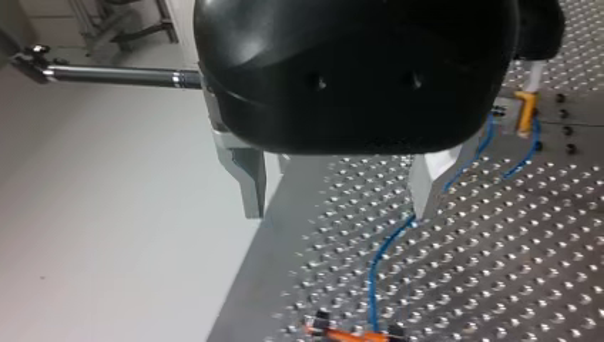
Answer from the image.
1. Which one's nearer, the surface at [385, 275] or the surface at [39, 146]?
the surface at [385, 275]
2. Say which is nearer to the lens: the surface at [262, 247] or the surface at [500, 327].
the surface at [500, 327]
3. For my depth test, please say which of the surface at [195, 173] and the surface at [389, 198] is the farther object.
the surface at [195, 173]
4. Give the depth of the surface at [554, 268] relative to the camera. (in m)
0.348 m
